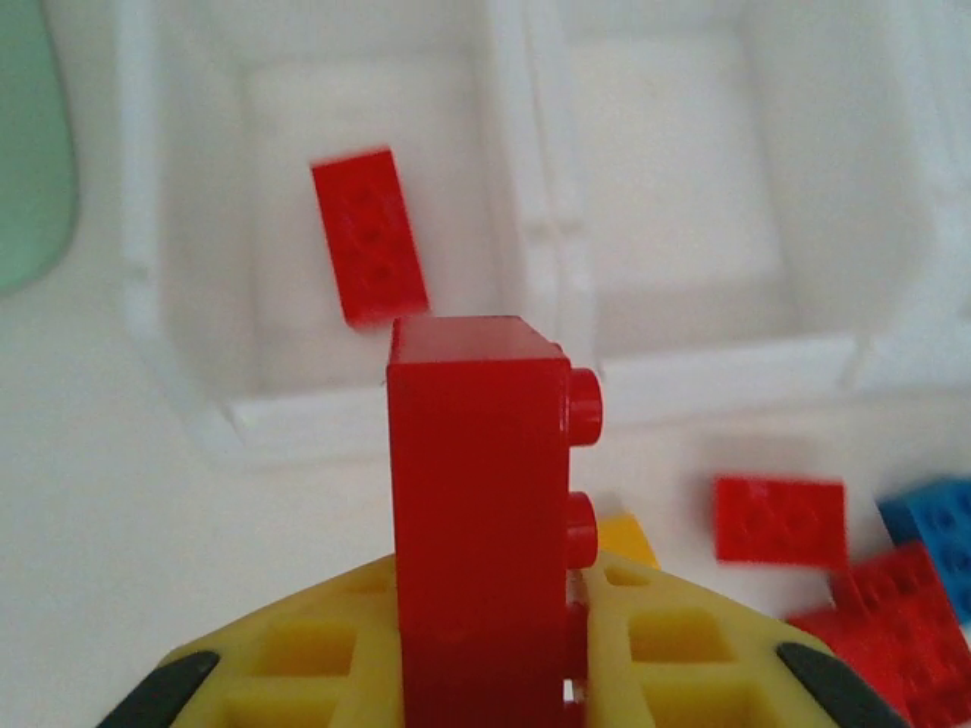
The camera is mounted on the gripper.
The red lego located at (375,264) has a width of 0.030 m.
The object referred to as the red lego located at (375,264) is roughly 0.064 m long.
The red lego located at (375,264) sits 0.222 m from the camera.
